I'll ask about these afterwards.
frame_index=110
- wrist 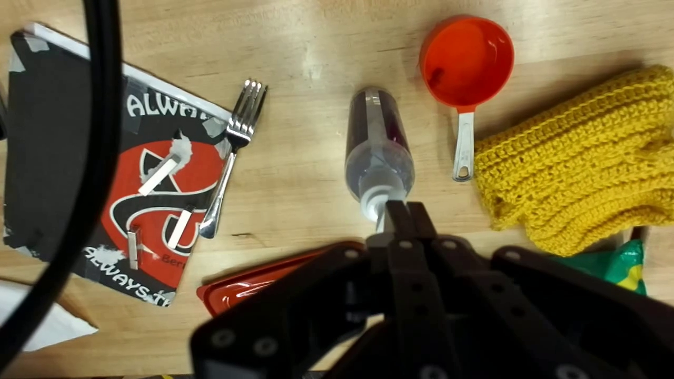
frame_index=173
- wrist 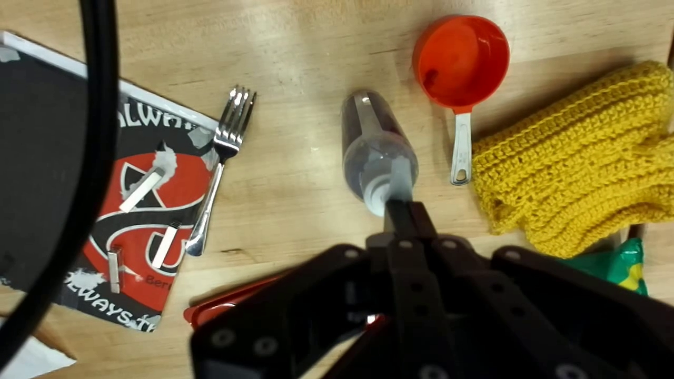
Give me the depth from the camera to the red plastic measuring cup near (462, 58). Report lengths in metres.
Close to 0.340 m.
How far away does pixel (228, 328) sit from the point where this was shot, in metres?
Its depth is about 0.088 m.
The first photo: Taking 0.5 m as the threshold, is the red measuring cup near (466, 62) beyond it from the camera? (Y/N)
N
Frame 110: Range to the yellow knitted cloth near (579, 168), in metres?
It's 0.348 m away.
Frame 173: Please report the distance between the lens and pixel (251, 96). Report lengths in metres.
That's 0.360 m.
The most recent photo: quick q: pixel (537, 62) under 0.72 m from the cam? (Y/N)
Y
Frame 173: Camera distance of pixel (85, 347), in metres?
Roughly 0.522 m from the viewpoint.
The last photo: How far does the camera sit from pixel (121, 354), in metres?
I'd estimate 0.528 m.
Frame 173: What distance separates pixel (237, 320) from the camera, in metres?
Approximately 0.090 m.
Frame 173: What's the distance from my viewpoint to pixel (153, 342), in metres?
It's roughly 0.517 m from the lens.
